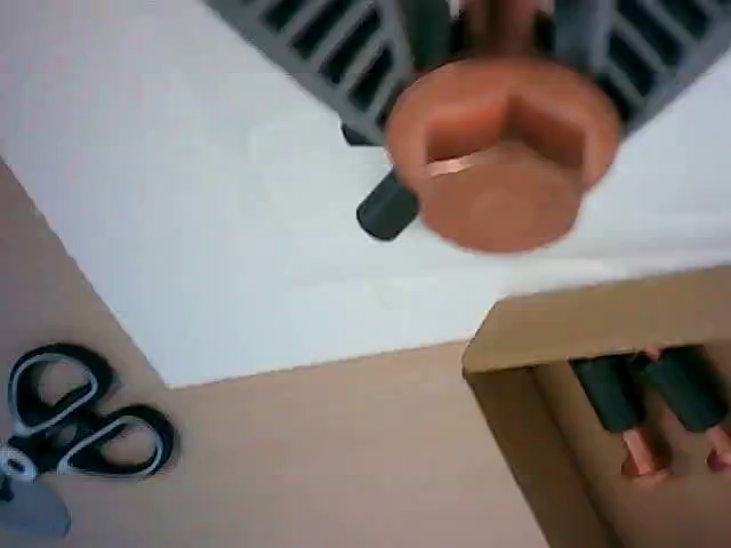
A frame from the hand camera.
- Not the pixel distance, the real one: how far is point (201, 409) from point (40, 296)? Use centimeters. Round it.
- around 10 cm
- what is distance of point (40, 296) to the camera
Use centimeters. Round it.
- around 26 cm
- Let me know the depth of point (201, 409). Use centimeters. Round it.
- around 27 cm
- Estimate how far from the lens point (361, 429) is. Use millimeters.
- around 258 mm
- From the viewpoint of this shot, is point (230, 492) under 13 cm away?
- no
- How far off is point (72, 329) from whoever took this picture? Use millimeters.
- around 266 mm
